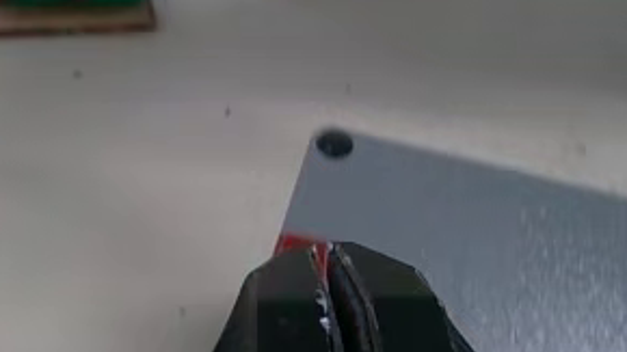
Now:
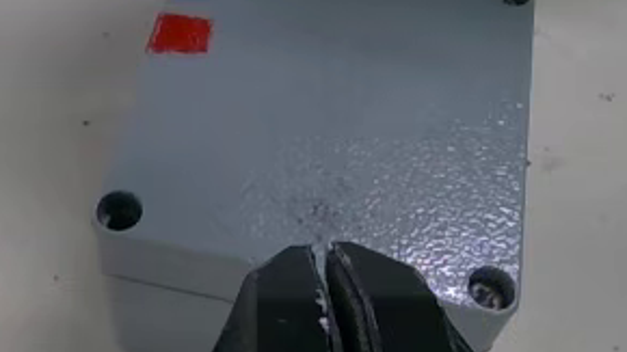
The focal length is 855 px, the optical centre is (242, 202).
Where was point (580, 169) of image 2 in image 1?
out of view
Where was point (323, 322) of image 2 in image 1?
on the gripper
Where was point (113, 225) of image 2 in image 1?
out of view
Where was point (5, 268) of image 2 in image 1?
out of view
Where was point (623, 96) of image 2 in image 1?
out of view
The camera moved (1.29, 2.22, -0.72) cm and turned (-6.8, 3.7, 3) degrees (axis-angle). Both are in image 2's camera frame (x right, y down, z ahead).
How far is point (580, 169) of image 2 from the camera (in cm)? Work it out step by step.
In image 1: out of view, so can't triangulate
Depth ≈ 21.5 cm
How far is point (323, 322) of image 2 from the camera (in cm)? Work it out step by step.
In image 1: it moves with the camera, so can't triangulate
Depth ≈ 7.7 cm
